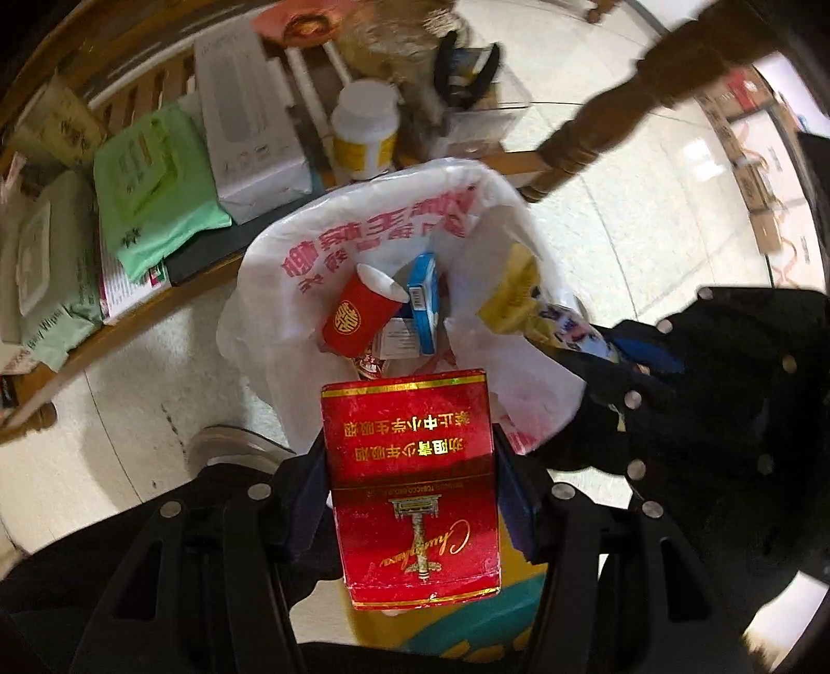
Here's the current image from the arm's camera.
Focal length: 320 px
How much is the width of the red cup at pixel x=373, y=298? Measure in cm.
Approx. 5.3 cm.

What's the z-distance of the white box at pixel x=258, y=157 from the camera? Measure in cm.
Approx. 16.8 cm.

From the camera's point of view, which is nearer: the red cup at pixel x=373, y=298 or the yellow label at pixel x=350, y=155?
The yellow label.

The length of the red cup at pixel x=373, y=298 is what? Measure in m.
Approx. 0.096 m.

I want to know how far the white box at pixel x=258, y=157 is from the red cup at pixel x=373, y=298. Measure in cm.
Approx. 17.2 cm.

